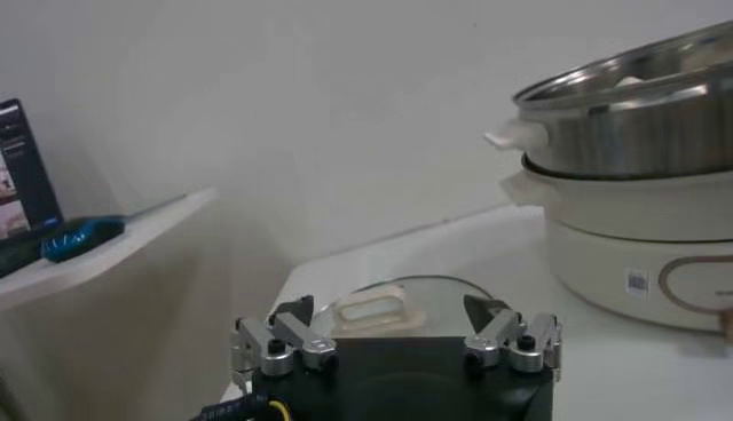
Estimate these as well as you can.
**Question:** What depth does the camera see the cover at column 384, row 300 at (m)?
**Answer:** Maybe 0.423 m.

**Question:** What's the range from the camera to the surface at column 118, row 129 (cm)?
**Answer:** Depth: 71.8 cm.

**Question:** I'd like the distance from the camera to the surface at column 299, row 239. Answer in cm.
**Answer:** The camera is 76.6 cm from the surface at column 299, row 239.

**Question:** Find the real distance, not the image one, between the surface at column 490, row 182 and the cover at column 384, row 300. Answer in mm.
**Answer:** The distance is about 386 mm.

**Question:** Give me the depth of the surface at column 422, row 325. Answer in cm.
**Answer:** Close to 44.9 cm.

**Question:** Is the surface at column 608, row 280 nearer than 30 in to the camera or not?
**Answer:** yes

